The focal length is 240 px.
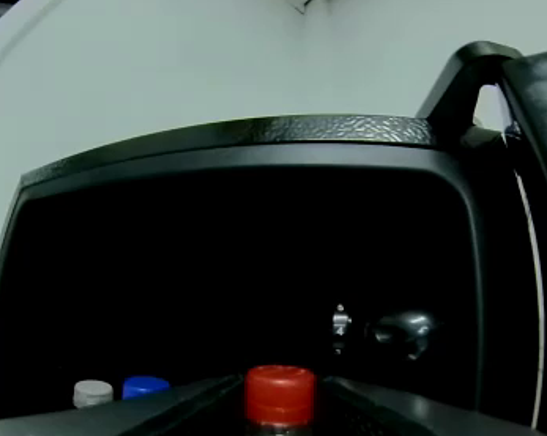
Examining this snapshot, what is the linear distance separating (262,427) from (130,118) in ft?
2.175

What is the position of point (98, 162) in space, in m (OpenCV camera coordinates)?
(-0.118, -0.041, 0.144)

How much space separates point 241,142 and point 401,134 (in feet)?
0.252

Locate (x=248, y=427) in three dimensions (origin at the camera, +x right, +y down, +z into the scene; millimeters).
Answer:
(-12, 89, 78)

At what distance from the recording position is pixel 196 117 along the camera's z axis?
0.653 meters

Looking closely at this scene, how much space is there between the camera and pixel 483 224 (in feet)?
0.277

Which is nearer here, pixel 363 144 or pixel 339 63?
pixel 363 144

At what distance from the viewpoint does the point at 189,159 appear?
0.408 ft

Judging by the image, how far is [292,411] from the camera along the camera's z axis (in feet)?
0.258

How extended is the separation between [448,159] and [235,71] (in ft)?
2.900

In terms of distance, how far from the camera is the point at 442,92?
0.096 metres

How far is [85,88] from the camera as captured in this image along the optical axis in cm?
47.7

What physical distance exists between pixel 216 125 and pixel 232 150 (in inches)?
0.86

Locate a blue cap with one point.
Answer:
[145, 387]

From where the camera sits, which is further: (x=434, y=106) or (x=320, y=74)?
(x=320, y=74)

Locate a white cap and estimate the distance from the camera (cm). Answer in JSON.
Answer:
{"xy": [95, 394], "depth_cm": 15.2}

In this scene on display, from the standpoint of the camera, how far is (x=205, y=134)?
128 mm

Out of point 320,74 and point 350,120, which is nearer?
point 350,120

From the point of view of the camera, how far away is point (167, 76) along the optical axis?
0.628m
